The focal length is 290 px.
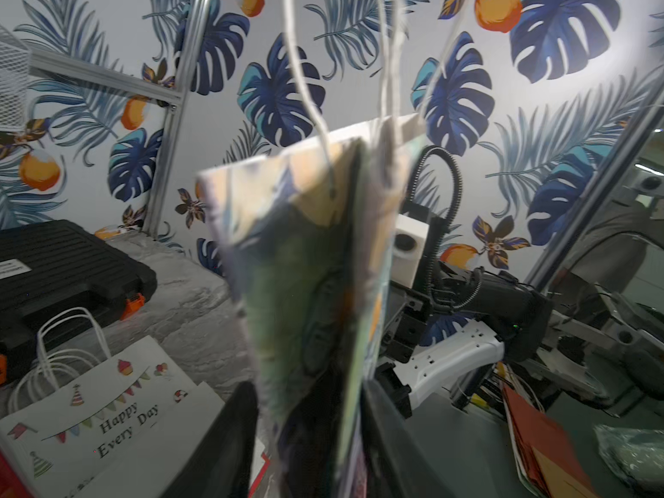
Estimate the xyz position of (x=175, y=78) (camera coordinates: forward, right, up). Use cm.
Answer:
(76.7, -44.7, 45.4)

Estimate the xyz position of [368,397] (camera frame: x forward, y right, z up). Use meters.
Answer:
(0.077, 0.009, -0.036)

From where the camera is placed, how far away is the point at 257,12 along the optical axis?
0.700 meters

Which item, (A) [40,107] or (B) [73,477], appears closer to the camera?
(B) [73,477]

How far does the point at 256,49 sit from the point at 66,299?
26.70 inches

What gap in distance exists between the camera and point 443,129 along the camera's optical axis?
0.690 m

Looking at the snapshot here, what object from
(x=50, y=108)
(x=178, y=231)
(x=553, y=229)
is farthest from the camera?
(x=178, y=231)

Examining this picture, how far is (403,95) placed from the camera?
2.247 feet

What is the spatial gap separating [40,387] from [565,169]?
103.5 centimetres

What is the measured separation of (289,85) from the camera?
72.8cm

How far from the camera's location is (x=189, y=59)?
75.2cm

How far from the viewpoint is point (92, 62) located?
544 millimetres

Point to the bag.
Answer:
[304, 268]

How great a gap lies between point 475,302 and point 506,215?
14.93 inches

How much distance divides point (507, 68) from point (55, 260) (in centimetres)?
98.4

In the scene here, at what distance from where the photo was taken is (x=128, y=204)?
80.9 cm

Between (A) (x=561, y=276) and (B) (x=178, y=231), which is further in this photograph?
(B) (x=178, y=231)

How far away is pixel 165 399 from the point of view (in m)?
0.450
